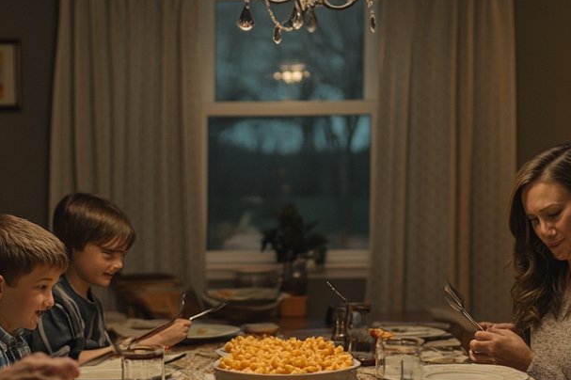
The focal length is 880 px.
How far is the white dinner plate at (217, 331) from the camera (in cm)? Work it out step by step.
Opposite edges: (188, 332), (241, 332)
True span: about 16.6 cm
Apparent span = 241 - 188 = 53 px
Depth = focal length * true span / apparent span = 880 * 16.6 / 53 = 275.6 cm
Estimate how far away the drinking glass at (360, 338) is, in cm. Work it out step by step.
Opposite edges: (362, 303), (362, 363)
True span: about 14.8 cm
Apparent span = 363 - 303 = 60 px
Depth = focal length * true span / apparent span = 880 * 14.8 / 60 = 217.1 cm
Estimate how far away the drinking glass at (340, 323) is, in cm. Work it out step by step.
Opposite edges: (342, 303), (339, 345)
True span: about 11.3 cm
Apparent span = sqrt((342 - 339)^2 + (345 - 303)^2) = 42 px
Depth = focal length * true span / apparent span = 880 * 11.3 / 42 = 236.8 cm
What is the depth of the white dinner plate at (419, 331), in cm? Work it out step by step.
Opposite edges: (381, 328), (451, 335)
True span: about 22.1 cm
Apparent span = sqrt((451 - 381)^2 + (335 - 328)^2) = 70 px
Depth = focal length * true span / apparent span = 880 * 22.1 / 70 = 277.8 cm
